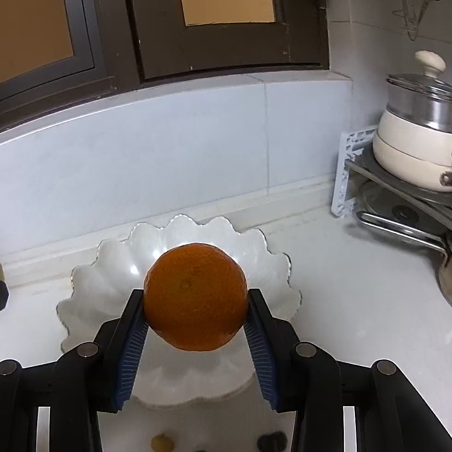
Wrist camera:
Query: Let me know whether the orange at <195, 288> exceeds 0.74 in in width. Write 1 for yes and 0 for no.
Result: 1
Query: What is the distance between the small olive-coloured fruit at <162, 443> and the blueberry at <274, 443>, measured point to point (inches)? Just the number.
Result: 4
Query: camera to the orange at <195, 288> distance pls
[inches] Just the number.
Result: 4
